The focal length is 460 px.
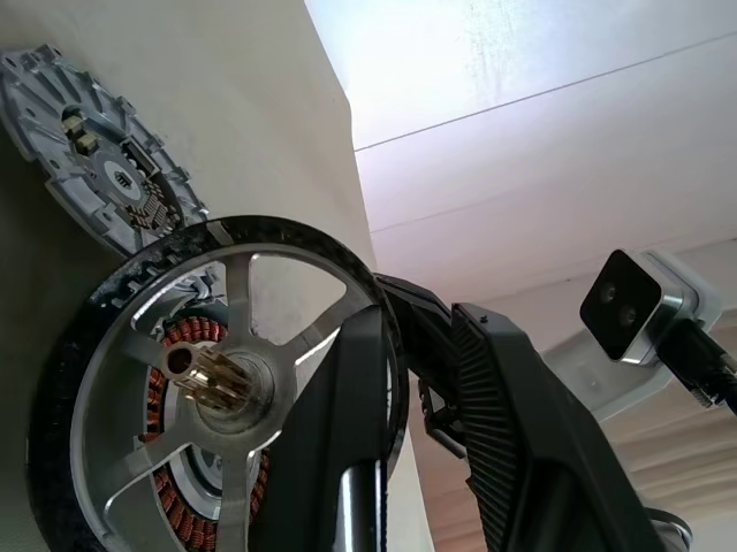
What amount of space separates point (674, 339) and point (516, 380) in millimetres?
143

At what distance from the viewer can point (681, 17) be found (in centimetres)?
82.8

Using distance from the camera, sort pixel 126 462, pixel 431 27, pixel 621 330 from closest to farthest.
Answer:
pixel 126 462
pixel 621 330
pixel 431 27

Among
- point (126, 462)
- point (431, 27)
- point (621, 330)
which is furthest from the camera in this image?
point (431, 27)

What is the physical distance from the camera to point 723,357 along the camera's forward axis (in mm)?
159

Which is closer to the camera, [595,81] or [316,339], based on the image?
[316,339]

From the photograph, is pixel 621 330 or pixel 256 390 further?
pixel 621 330

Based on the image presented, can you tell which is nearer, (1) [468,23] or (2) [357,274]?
(2) [357,274]

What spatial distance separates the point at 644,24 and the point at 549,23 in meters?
0.186

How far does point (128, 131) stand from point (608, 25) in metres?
0.950

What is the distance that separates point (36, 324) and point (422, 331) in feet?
0.417

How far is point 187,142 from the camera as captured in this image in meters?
0.234

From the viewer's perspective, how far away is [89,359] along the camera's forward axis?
0.102m

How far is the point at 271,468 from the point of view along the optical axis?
6.1 centimetres

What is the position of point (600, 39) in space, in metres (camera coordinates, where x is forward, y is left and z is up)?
(0.846, -0.438, 0.468)

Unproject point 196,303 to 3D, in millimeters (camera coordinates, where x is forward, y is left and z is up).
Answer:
(143, 56, -6)

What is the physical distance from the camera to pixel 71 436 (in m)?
0.099

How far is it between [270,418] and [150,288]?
4.4 cm

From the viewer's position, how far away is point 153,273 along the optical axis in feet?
0.365

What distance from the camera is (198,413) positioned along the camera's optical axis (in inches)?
4.25

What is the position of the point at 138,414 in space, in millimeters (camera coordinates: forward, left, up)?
(115, 60, -34)

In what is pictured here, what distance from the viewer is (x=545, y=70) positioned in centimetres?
89.2

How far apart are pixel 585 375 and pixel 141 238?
0.192 m
